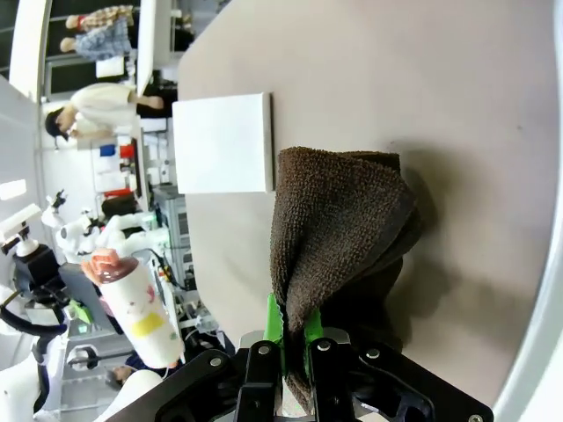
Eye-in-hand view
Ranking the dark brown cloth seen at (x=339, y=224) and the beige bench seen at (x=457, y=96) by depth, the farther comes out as the beige bench.
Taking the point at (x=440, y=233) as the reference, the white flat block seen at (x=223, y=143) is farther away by 17.1cm.
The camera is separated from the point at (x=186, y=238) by 206.7cm.
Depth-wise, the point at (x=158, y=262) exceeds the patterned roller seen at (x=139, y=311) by 221.4cm.
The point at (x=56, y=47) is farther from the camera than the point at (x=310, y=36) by 314.6cm.
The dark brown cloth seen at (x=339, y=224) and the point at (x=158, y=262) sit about 257.8cm from each other.
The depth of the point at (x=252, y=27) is 34.4cm.
